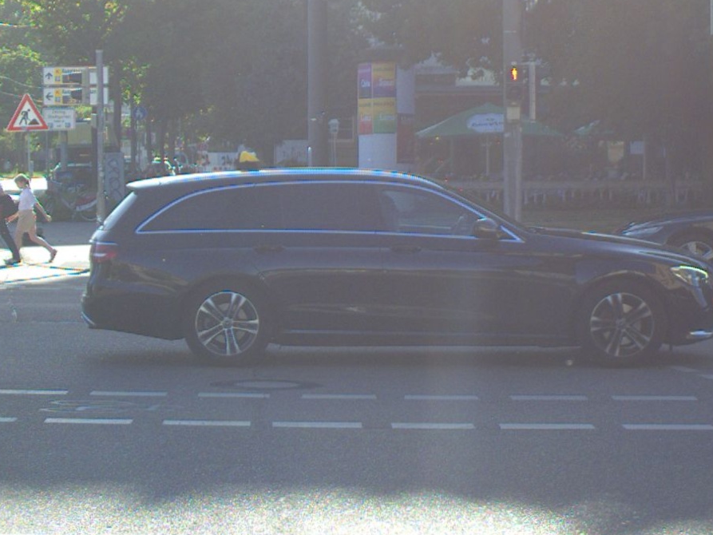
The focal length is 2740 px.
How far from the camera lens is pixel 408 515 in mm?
12623

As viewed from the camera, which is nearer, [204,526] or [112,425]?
[204,526]

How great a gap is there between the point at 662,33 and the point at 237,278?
29.0 m

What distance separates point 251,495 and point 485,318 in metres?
7.42

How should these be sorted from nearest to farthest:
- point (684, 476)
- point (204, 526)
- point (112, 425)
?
point (204, 526) → point (684, 476) → point (112, 425)

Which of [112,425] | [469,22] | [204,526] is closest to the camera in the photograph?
[204,526]

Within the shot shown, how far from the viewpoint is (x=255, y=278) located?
20.4m

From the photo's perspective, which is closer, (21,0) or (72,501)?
(72,501)

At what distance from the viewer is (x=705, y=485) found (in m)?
13.9

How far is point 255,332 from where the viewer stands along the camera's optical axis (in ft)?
66.7

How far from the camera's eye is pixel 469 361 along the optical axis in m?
21.1

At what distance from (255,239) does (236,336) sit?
736mm

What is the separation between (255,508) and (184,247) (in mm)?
7858

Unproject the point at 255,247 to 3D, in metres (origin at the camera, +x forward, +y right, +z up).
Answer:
(20.37, -0.75, 0.15)

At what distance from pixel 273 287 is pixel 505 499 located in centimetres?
748

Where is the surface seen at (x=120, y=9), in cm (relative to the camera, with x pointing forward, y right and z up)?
(7766, -673, 730)

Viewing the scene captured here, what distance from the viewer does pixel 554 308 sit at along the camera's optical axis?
67.1ft

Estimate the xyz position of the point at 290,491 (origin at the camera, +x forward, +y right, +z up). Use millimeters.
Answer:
(13260, -320, -1075)

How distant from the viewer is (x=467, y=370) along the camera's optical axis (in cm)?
2022

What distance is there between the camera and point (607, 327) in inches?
807

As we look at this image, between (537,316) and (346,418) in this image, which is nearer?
(346,418)

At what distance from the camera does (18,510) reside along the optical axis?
486 inches

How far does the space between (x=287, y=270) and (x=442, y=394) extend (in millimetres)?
2233
